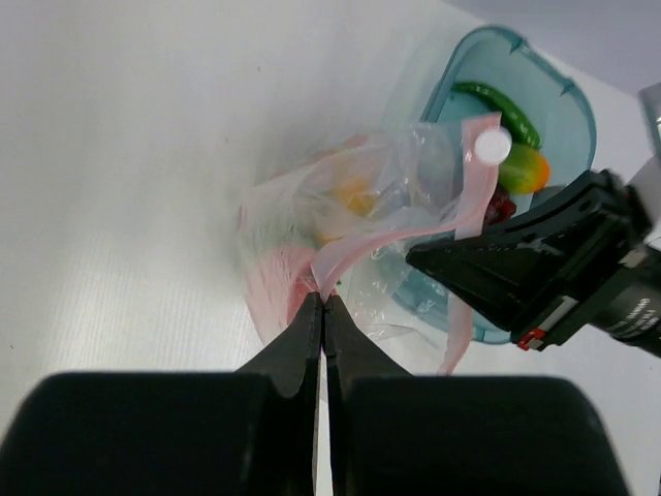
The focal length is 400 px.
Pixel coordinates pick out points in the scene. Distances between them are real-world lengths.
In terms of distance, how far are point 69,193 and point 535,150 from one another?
1.901 feet

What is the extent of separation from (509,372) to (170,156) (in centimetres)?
54.6

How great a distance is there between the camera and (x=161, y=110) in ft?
1.406

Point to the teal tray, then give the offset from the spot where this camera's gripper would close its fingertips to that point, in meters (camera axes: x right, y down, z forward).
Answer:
[563, 98], offset (0.325, -0.233, 0.408)

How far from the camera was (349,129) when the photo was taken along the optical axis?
0.506m

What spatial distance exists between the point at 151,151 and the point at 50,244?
0.443ft

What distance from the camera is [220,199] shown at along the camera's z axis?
450 mm

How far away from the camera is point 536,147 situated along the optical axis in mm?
568

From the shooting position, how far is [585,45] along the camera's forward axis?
23.39 inches

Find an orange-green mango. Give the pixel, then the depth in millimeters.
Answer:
(525,171), 526 millimeters

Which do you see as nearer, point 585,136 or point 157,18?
point 157,18

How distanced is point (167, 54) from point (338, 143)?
21.3cm

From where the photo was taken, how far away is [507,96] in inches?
22.39

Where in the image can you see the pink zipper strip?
[476,189]

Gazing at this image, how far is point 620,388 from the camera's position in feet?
2.234

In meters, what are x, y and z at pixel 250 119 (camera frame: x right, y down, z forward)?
(-0.094, -0.152, 0.463)

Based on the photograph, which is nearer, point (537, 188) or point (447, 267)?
point (447, 267)

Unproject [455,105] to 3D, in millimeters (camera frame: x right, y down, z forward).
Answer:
(174, -205, 564)

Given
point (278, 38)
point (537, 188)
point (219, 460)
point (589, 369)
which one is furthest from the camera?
point (589, 369)

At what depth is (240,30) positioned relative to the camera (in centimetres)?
45.8
